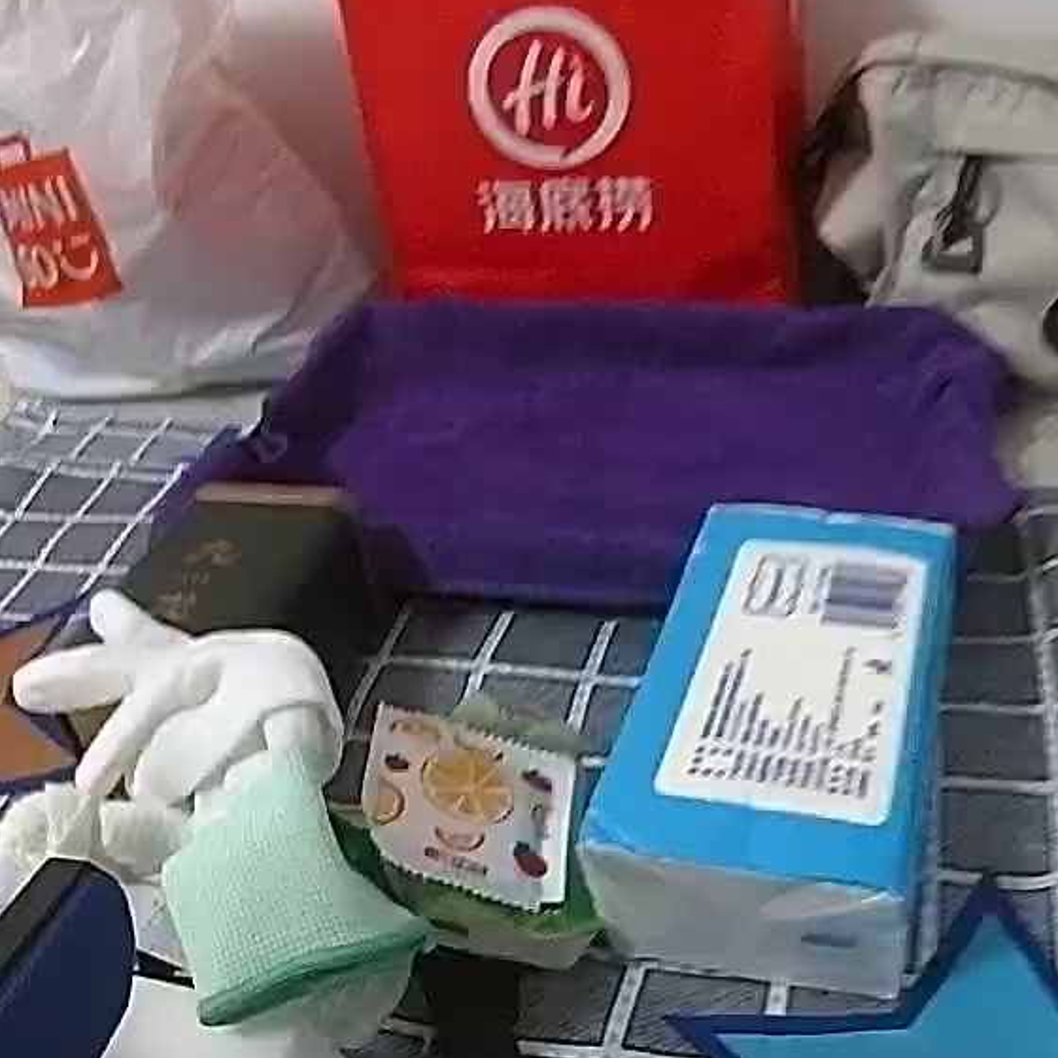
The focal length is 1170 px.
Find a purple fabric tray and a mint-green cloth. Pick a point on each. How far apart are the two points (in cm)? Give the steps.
Purple fabric tray: pixel (645, 446), depth: about 56.1 cm
Mint-green cloth: pixel (276, 909), depth: about 26.5 cm
Difference across the image: about 16.4 cm
Depth difference = 56.1 - 26.5 = 29.6 cm
Straight-line distance = sqrt(difference across the image^2 + depth difference^2) = sqrt(16.4^2 + 29.6^2) = 33.8 cm
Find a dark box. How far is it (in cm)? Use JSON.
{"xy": [267, 579], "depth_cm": 40.0}
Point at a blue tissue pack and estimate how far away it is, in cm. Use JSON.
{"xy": [786, 739], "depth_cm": 32.3}
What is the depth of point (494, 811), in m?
0.332
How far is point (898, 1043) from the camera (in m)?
0.297
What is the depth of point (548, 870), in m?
0.327
